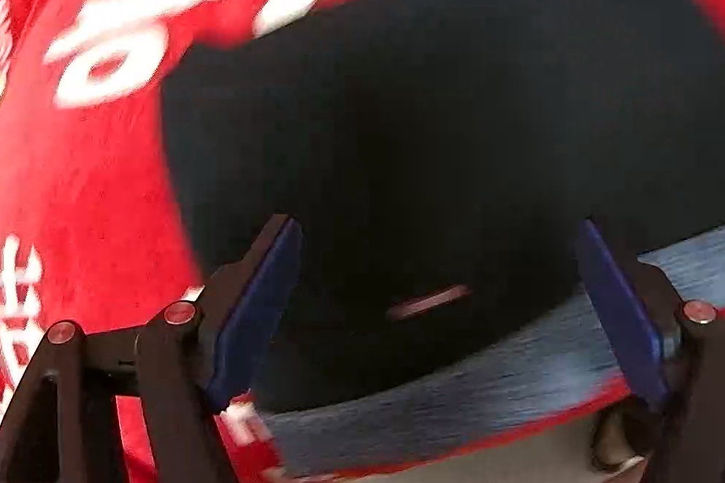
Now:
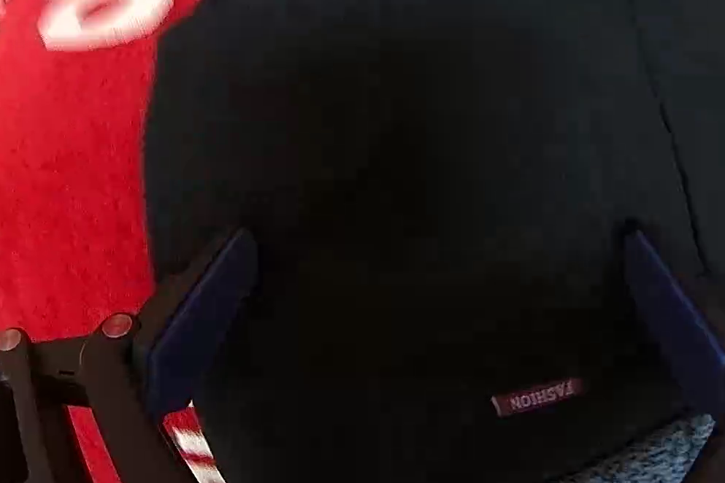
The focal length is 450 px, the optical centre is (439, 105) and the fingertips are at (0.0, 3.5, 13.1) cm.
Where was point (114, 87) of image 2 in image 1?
[129, 127]
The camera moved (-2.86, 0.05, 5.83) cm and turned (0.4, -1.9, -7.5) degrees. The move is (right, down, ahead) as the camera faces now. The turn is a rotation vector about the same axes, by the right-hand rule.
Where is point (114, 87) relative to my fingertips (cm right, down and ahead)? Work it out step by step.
Same point in image 1: (129, 127)
Lens distortion: too large to triangulate
Depth ≈ 18.2 cm
Right of the camera ≈ -16.2 cm
Down from the camera ≈ -0.9 cm
Offset = (right, down, depth) - fingertips = (-16.2, -0.9, 18.2) - (0.0, 3.5, 13.1) = (-16.2, -4.4, 5.1) cm
Between the fingers? no
